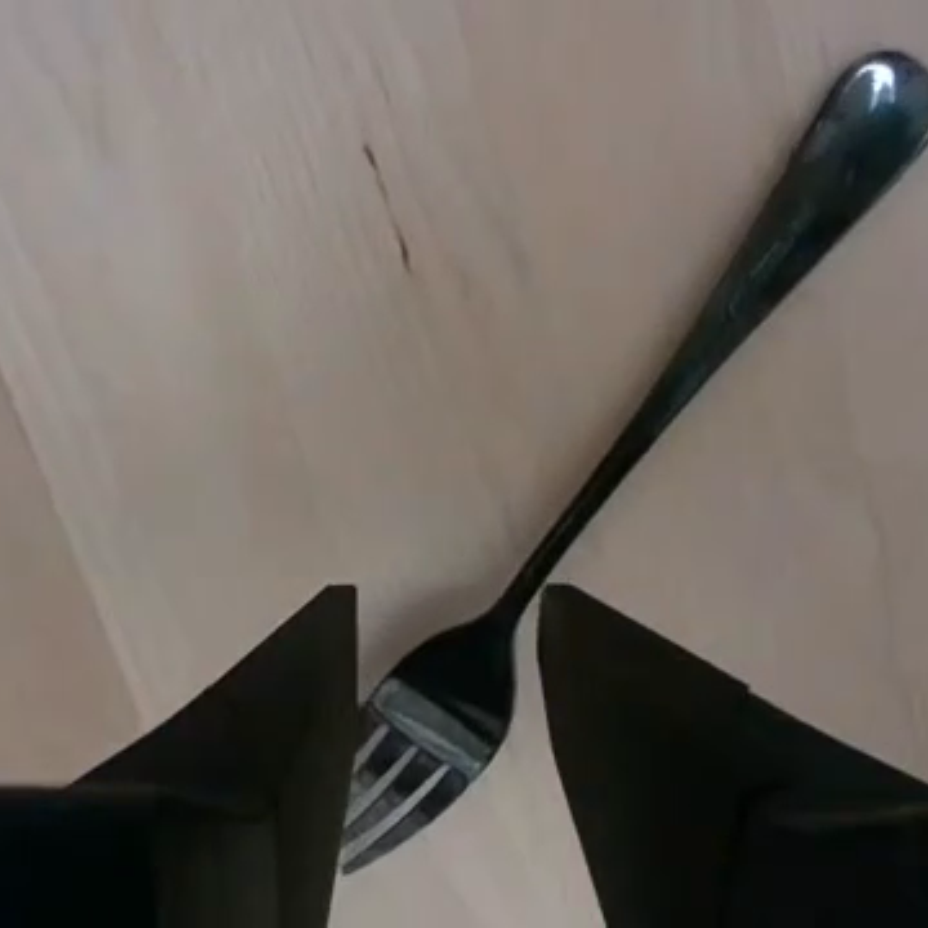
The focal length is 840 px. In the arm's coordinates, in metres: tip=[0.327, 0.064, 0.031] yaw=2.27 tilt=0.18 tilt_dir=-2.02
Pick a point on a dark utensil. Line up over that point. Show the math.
Dark utensil: at (439, 707)
Spot straight below the gripper: (442, 534)
Gap right in the image: about 0.000 m
Gap up in the image: about -0.028 m
Image right, in the arm's axes = (cos(yaw), sin(yaw)) = (cos(2.27), sin(2.27)) = (-0.644, 0.765)
Image up, in the arm's axes = (-sin(yaw), cos(yaw)) = (-0.765, -0.644)
Move = gap right * image right + gap up * image up = 0.000 * (-0.644, 0.765) + (-0.028) * (-0.765, -0.644) = (0.021, 0.018) m
Target = tip + move = (0.327, 0.064) + (0.021, 0.018) = (0.348, 0.082) m
Distance to move = sqrt(0.021^2 + 0.018^2) = 0.028 m
Lined up before the move (within 0.02 m)? 0.028 >= 0.02, so no
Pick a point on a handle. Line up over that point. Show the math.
Handle: at (880, 117)
Spot straight below the gripper: (442, 534)
Gap right in the image: about 0.068 m
Gap up in the image: about 0.070 m
Image right, in the arm's axes = (cos(yaw), sin(yaw)) = (cos(2.27), sin(2.27)) = (-0.644, 0.765)
Image up, in the arm's axes = (-sin(yaw), cos(yaw)) = (-0.765, -0.644)
Move = gap right * image right + gap up * image up = 0.068 * (-0.644, 0.765) + 0.070 * (-0.765, -0.644) = (-0.097, 0.007) m
Target = tip + move = (0.327, 0.064) + (-0.097, 0.007) = (0.230, 0.071) m
Distance to move = sqrt((-0.097)^2 + 0.007^2) = 0.097 m
Lined up before the move (within 0.02 m)? 0.097 >= 0.02, so no
